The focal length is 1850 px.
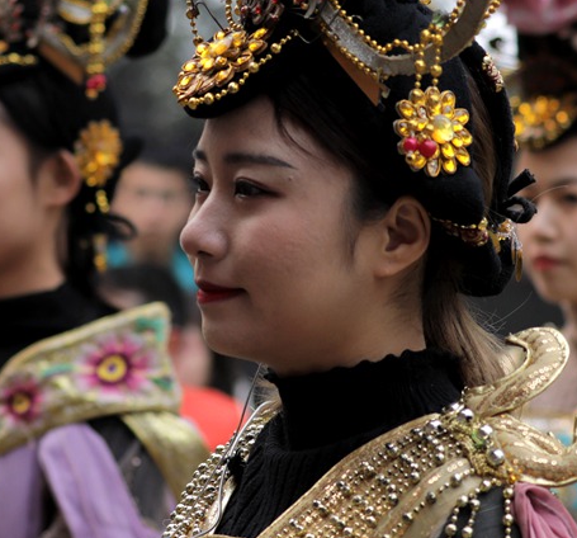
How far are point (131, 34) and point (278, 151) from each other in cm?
157

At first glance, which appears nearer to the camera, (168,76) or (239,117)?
(239,117)

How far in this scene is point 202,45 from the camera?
2.18m

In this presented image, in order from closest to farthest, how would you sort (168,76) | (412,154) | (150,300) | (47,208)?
(412,154)
(47,208)
(150,300)
(168,76)

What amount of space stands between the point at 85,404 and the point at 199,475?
3.32ft

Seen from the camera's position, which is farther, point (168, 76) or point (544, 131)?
point (168, 76)

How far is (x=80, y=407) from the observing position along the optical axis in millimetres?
3379

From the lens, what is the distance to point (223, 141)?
2.12 m

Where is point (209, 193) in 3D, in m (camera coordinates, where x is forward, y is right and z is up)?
(2.15, -0.09, 0.09)

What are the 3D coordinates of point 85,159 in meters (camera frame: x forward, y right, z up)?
(3.54, -0.39, 0.21)

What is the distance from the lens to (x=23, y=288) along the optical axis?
139 inches

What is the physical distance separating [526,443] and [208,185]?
0.47 metres

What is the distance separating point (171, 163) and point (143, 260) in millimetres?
378

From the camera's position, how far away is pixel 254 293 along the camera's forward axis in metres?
2.11

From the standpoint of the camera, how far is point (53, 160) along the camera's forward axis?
3533 mm

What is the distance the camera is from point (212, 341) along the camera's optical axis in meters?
2.16

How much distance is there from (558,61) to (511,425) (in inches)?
72.6

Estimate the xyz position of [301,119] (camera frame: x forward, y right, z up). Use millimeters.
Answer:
(2099, 14, 169)

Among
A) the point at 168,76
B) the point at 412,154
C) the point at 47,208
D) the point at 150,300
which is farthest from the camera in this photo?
the point at 168,76

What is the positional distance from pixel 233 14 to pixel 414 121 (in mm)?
281

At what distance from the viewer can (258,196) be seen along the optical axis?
2.10 metres

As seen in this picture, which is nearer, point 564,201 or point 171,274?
point 564,201

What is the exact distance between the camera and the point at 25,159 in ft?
11.4
